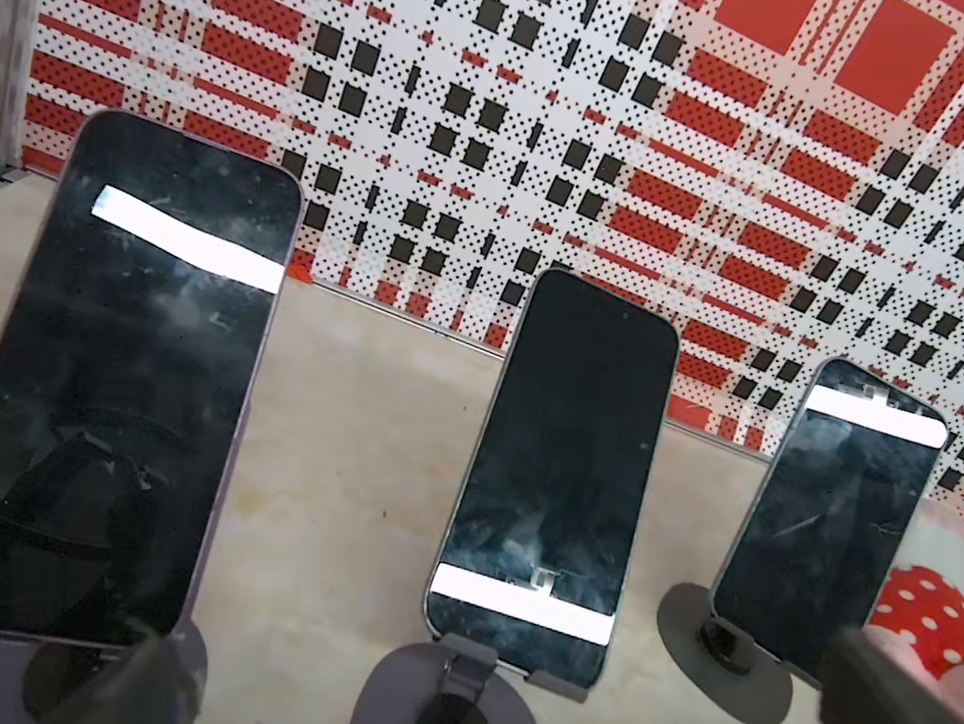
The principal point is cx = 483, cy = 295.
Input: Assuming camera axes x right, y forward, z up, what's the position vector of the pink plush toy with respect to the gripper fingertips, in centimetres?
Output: 26.2, 29.9, -13.2
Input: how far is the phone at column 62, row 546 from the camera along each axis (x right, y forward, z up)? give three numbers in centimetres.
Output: -12.8, 19.6, -6.8
